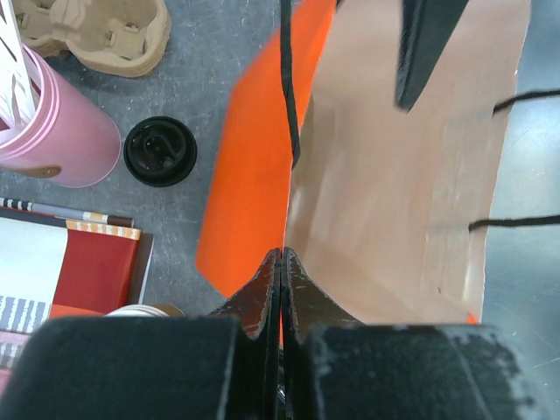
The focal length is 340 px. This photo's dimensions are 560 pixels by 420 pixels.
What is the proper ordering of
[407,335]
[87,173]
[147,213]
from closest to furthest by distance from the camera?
1. [407,335]
2. [87,173]
3. [147,213]

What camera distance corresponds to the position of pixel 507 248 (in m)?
0.449

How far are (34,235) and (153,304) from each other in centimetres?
16.4

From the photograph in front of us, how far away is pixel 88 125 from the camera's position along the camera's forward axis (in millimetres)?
353

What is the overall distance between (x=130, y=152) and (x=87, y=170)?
0.052 m

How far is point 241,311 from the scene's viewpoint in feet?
0.267

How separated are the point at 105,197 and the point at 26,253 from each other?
0.361 feet

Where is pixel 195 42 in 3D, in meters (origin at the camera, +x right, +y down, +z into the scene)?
(-0.119, -0.224, 0.452)

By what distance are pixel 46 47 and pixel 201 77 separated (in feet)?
0.567

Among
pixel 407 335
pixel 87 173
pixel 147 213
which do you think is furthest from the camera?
pixel 147 213

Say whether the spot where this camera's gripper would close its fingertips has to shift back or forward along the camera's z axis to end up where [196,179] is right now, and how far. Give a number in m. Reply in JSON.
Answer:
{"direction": "forward", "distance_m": 0.283}

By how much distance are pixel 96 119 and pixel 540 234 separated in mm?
571

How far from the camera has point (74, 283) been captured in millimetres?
404

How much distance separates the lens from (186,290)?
417mm

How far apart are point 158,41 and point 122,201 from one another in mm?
194

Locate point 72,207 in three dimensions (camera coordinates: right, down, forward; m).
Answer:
(-0.262, -0.004, 0.418)

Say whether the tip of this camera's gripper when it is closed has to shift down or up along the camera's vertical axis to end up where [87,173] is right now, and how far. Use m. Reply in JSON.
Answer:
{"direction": "up", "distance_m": 0.062}

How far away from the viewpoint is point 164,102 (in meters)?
0.440

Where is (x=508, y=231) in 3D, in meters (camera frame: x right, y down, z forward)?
(0.298, 0.027, 0.452)

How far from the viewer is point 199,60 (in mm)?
450

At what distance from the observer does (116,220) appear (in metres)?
0.414

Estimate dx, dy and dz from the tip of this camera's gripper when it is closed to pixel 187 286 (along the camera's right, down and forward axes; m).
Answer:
(-0.117, 0.073, 0.268)

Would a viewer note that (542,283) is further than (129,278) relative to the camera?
Yes

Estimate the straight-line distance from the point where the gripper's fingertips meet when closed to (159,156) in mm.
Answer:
317

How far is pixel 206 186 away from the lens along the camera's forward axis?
1.420 feet

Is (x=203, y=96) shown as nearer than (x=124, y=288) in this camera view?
No
